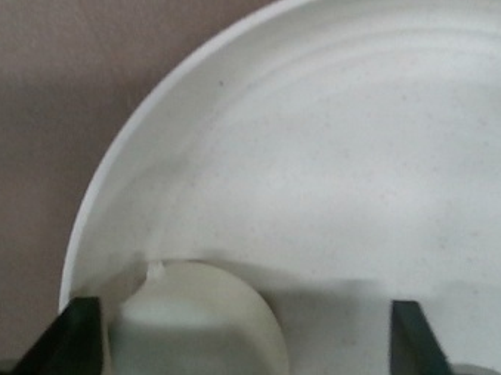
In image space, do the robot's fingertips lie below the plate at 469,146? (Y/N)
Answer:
Y
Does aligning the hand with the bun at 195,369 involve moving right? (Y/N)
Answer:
N
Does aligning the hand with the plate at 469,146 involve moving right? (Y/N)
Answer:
Y
